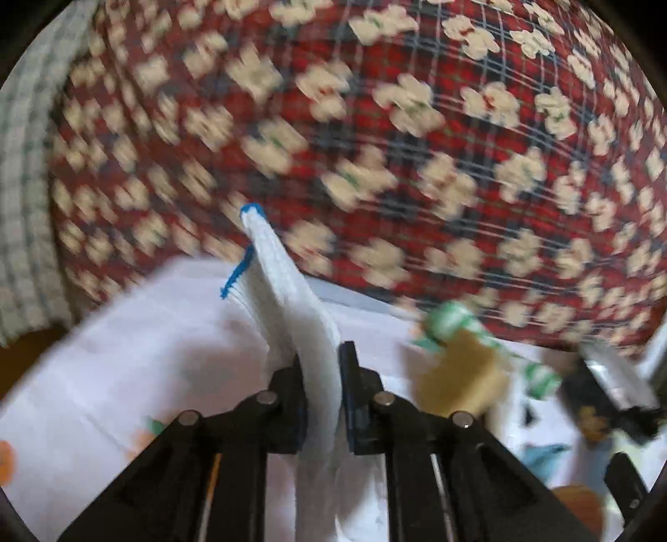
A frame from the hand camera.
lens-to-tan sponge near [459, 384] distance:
7.4 in
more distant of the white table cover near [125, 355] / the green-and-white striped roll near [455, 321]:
the green-and-white striped roll
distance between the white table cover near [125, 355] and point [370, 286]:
12.6 in
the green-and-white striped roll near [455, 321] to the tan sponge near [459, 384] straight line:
5.4 in
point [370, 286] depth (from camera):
13.8 in
